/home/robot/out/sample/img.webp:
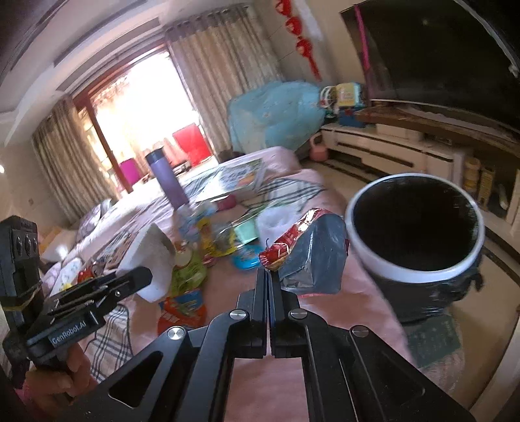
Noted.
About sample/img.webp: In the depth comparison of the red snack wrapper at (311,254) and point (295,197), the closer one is the red snack wrapper at (311,254).
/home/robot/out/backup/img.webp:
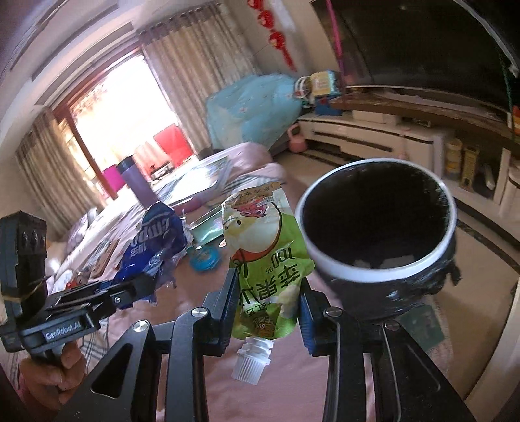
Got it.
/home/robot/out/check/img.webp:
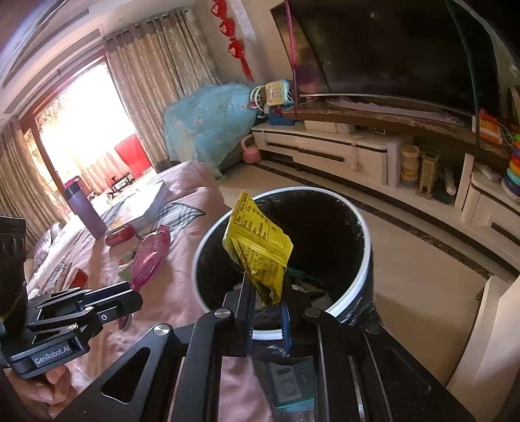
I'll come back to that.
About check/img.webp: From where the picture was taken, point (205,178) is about 0.6 m away.
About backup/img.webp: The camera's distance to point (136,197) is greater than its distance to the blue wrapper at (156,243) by 0.4 m.
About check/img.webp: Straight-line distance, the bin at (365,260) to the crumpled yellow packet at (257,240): 0.1 m.
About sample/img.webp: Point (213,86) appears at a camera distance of 2.0 m.
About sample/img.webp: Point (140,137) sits 3.0 m from the camera.
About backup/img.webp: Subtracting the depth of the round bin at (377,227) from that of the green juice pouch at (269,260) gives -0.2 m.
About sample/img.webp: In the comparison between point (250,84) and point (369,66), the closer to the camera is point (369,66).
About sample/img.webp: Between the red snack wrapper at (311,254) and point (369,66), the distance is 1.3 m.
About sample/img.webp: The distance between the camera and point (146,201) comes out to 1.5 m.
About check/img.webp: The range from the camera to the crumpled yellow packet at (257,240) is 0.1 m.
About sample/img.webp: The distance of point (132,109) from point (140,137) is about 0.6 m.
